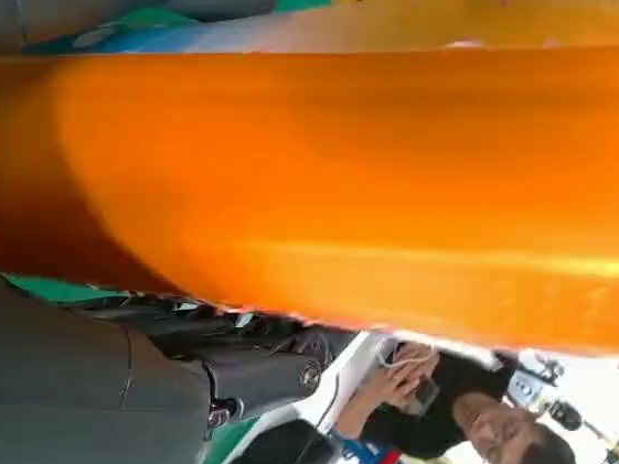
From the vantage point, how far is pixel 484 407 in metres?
1.338

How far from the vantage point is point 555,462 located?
1185mm

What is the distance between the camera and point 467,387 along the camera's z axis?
1.458 meters

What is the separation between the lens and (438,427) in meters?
1.420

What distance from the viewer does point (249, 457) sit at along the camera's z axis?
0.914m

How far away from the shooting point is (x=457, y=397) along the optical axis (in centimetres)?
144.0

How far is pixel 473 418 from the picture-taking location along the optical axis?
1.325 metres

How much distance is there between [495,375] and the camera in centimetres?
148.4
